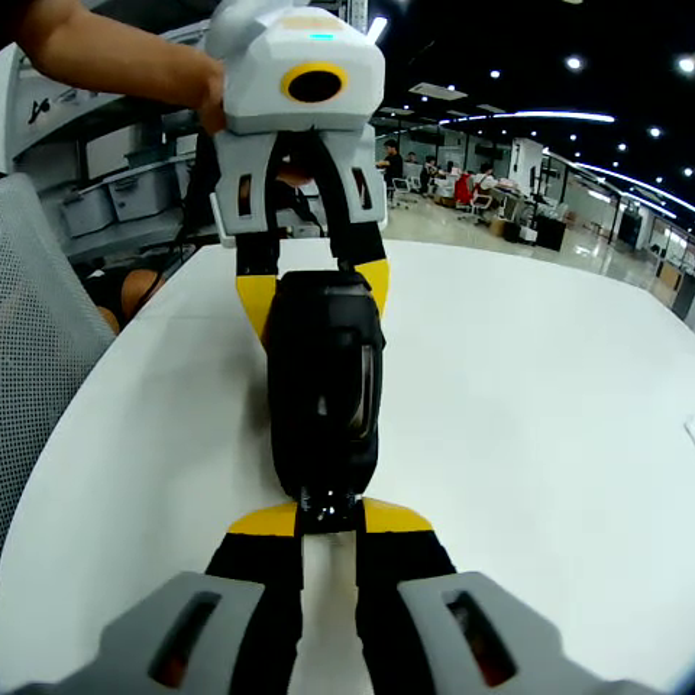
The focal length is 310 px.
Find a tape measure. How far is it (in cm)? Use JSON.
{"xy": [325, 382], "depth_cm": 11.1}
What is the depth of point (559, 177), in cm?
375.0
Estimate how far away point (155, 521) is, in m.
0.116
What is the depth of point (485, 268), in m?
0.407
